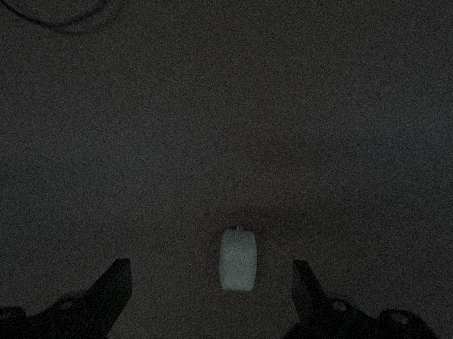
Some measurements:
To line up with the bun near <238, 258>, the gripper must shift right.
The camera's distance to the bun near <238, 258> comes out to 10.7 in.
